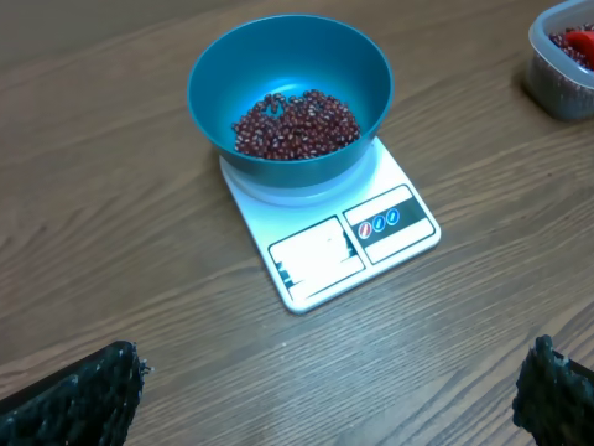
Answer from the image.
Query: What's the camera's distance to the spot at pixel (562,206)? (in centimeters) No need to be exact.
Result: ~37 centimeters
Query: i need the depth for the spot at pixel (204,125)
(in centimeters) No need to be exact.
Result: ~33 centimeters
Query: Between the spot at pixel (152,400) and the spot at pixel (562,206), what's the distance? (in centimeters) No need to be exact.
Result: ~40 centimeters
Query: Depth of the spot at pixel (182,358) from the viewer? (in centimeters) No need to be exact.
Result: ~33 centimeters
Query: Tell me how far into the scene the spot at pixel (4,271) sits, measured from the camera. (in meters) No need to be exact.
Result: ~0.39 meters
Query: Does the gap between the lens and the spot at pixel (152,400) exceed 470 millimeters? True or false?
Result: false
